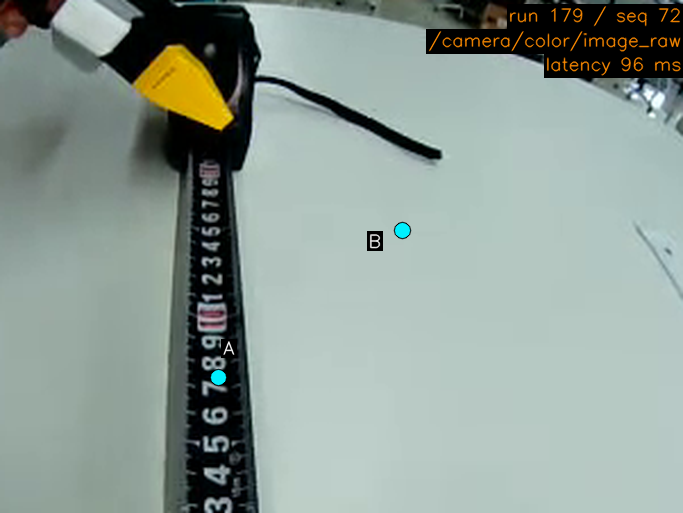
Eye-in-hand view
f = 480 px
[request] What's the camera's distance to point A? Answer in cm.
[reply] 14.6 cm.
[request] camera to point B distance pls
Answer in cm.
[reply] 25.7 cm.
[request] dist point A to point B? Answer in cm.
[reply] 14.2 cm.
